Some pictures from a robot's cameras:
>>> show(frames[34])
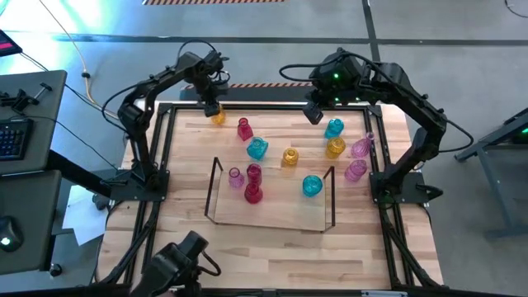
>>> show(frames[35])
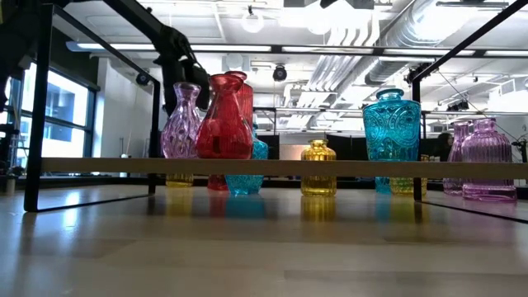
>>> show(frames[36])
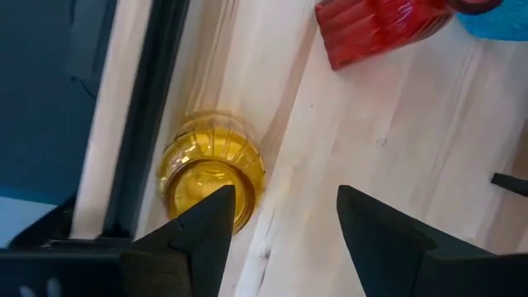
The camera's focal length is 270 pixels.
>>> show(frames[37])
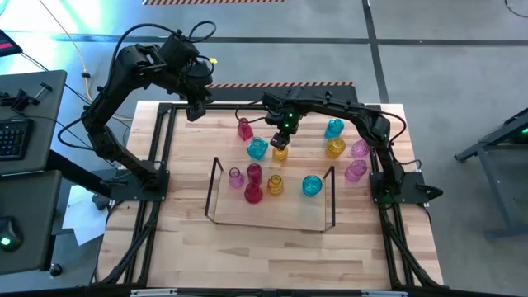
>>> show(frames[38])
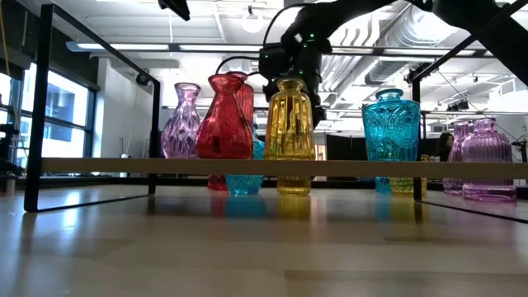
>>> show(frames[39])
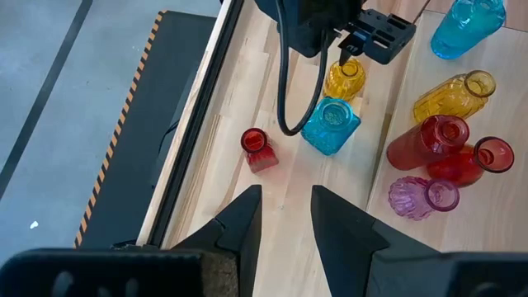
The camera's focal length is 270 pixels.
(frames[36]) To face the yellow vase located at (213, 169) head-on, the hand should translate 3.3 cm left and 0.8 cm up.
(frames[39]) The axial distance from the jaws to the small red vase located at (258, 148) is 25.5 cm.
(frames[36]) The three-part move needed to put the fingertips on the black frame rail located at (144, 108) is 9.8 cm left, 1.9 cm up and 9.4 cm forward.
